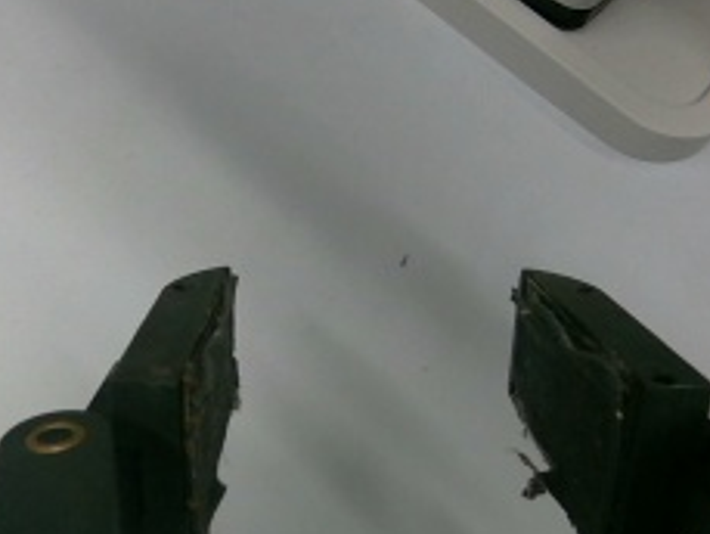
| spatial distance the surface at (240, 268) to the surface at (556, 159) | 3 in |
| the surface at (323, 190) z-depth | 7 in |
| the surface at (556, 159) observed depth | 7 in |
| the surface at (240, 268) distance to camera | 6 in |
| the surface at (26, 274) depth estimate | 6 in |
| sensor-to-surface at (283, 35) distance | 7 in |
